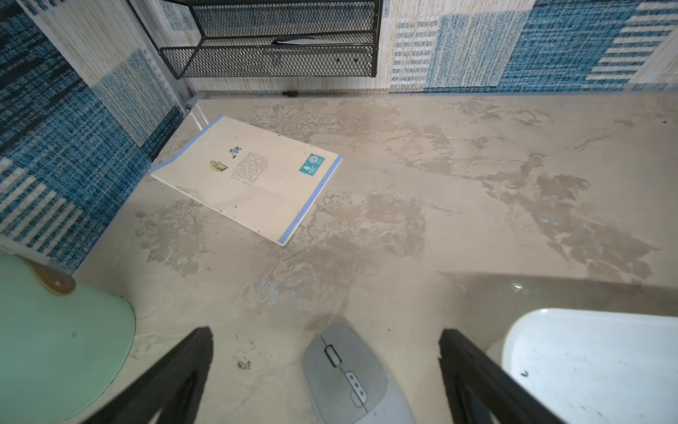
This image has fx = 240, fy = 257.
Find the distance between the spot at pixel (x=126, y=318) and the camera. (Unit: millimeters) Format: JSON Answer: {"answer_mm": 245}
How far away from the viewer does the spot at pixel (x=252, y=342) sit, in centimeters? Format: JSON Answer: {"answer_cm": 23.1}
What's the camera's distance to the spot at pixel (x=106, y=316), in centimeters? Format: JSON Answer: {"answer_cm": 22.5}
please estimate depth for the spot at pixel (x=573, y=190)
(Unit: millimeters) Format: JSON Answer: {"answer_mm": 294}
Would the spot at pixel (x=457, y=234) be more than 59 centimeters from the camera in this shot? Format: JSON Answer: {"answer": false}
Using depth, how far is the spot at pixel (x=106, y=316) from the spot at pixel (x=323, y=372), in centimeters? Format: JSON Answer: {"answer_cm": 21.1}
